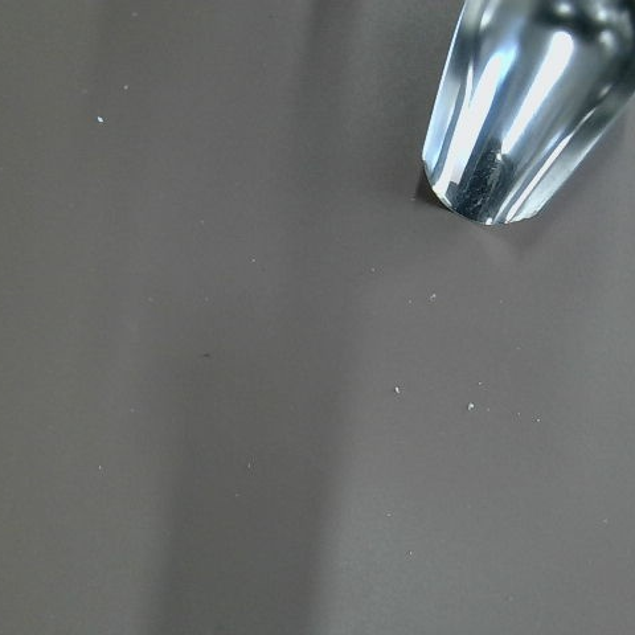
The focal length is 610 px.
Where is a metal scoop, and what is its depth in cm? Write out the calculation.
Pixel: (540, 76)
Edges: (444, 74), (610, 122)
Apparent span = sqrt((610 - 444)^2 + (122 - 74)^2) = 173 px
True span ≈ 8.7 cm
Distance = focal length * true span / apparent span = 610 * 8.7 / 173 = 30.7 cm
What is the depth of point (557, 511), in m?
0.326
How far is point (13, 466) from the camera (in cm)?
34.0
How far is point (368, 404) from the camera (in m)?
0.332
